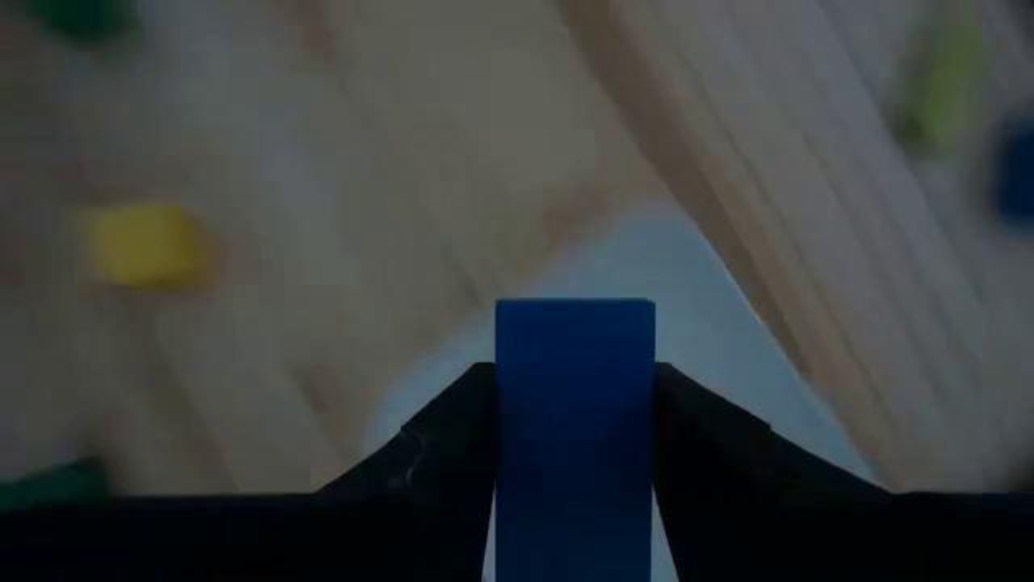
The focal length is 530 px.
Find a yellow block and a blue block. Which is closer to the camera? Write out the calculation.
Yellow block: pixel (146, 235), depth ≈ 20.7 cm
Blue block: pixel (575, 369), depth ≈ 9.1 cm
Comparison: 9.1 < 20.7
Closer to the camera: blue block
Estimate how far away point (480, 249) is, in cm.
25.6
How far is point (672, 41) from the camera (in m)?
0.279
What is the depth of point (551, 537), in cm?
9.2
